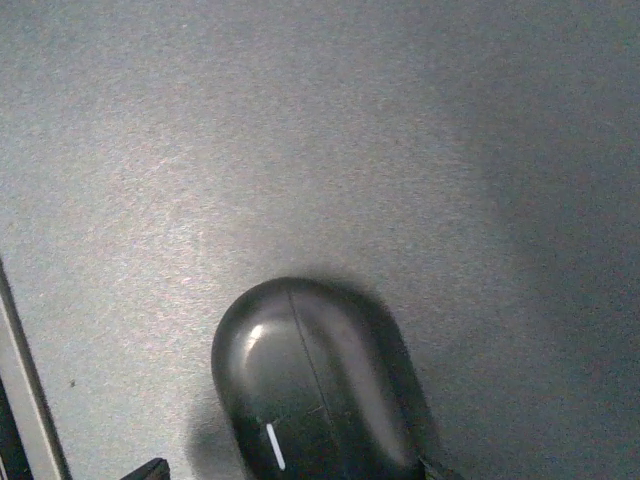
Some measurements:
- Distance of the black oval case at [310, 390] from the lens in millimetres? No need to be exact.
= 97
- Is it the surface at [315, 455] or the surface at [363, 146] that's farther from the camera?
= surface at [363, 146]
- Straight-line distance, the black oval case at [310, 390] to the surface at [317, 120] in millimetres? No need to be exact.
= 70
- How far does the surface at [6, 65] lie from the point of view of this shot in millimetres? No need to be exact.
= 126
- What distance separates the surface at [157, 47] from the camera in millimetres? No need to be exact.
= 122
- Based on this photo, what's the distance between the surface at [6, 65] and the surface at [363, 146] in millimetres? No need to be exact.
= 113
